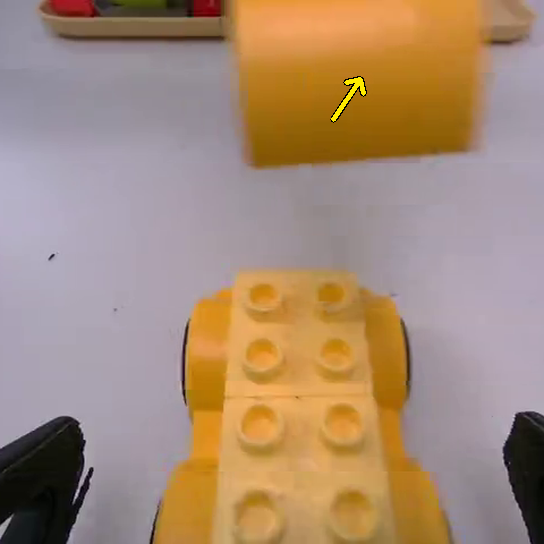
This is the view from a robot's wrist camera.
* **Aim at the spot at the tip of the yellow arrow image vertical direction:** Up
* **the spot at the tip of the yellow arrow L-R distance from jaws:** Right by 8 mm
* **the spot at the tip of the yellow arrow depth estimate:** 60 mm
